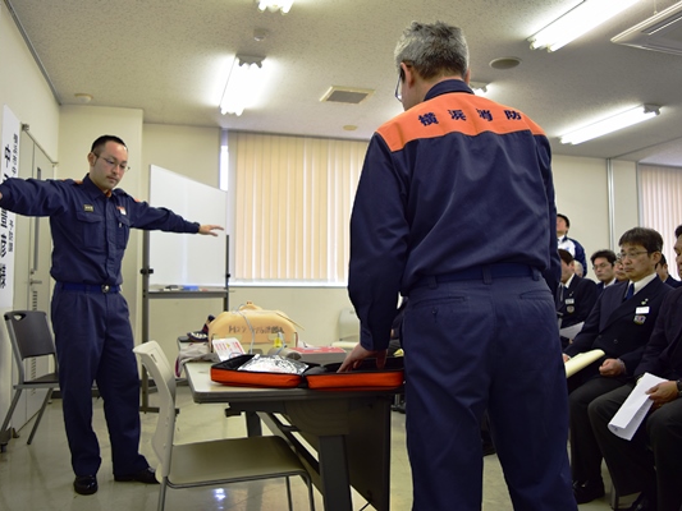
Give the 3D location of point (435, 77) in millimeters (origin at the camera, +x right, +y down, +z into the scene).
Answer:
(255, -481, 1527)

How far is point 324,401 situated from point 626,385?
6.17 feet

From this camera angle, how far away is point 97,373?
284 cm

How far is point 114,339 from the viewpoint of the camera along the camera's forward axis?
2.80 meters

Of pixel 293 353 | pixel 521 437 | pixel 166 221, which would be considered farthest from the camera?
pixel 166 221

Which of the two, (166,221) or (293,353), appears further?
(166,221)

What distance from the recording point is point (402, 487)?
282 cm

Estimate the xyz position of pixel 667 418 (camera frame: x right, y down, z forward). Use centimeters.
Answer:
(125, 63, 219)

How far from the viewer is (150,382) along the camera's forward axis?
5.34m

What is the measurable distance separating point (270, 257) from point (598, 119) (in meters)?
3.92

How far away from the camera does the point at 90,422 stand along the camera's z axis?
8.94 feet

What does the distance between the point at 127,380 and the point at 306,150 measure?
4445mm

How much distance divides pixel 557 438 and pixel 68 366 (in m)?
2.25

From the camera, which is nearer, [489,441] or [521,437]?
[521,437]

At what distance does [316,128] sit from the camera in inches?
255

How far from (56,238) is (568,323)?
3228mm

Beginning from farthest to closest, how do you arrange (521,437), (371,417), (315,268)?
(315,268) → (371,417) → (521,437)

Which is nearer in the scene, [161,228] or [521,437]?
[521,437]

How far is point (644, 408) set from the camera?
87.6 inches

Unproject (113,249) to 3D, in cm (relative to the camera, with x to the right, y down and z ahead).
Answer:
(-114, -3, 283)

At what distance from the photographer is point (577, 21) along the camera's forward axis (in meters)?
3.82

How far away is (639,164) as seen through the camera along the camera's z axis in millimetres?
8085

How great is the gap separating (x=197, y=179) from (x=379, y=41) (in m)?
2.95
